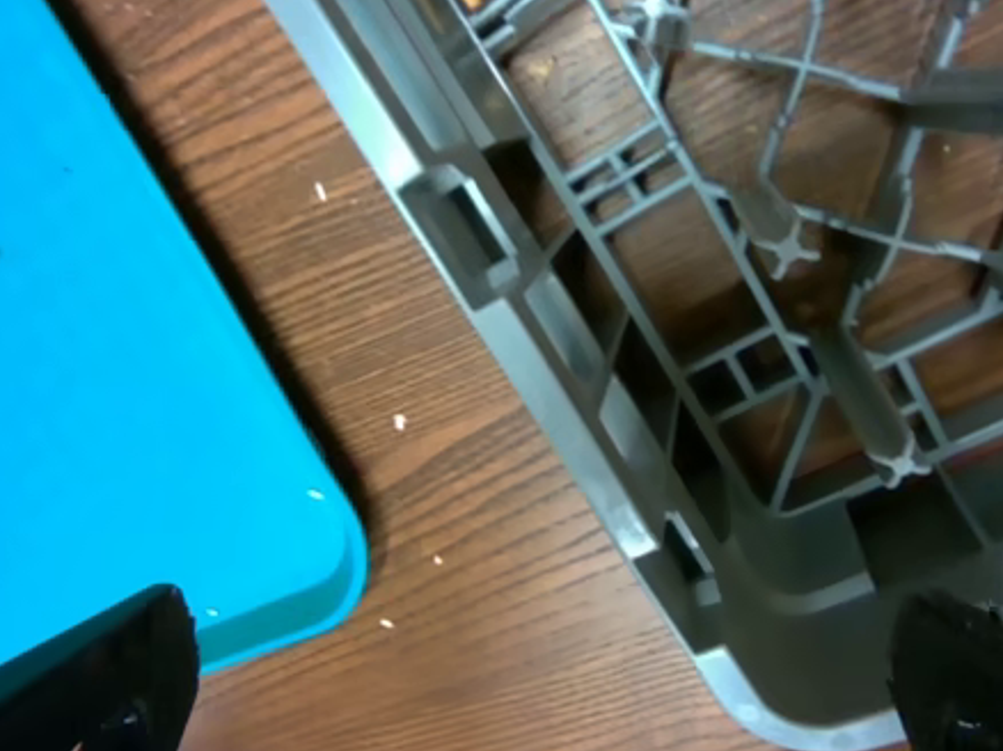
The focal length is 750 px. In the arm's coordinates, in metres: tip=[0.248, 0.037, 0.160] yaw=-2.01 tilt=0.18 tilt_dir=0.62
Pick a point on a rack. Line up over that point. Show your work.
Rack: at (573, 337)
Spot straight below the gripper: (594, 412)
Offset right in the picture ≈ -0.008 m
Offset up in the picture ≈ 0.010 m
Picture right, in the arm's axes = (cos(yaw), sin(yaw)) = (cos(-2.01), sin(-2.01)) = (-0.425, -0.905)
Picture up, in the arm's axes = (-sin(yaw), cos(yaw)) = (0.905, -0.425)
Move = offset right * picture right + offset up * picture up = -0.008 * (-0.425, -0.905) + 0.010 * (0.905, -0.425) = (0.012, 0.003) m
Goal = tip + move = (0.248, 0.037) + (0.012, 0.003) = (0.260, 0.040) m
Distance to move = sqrt(0.012^2 + 0.003^2) = 0.012 m
Lined up to begin with (within 0.02 m)? 0.012 < 0.02, so yes
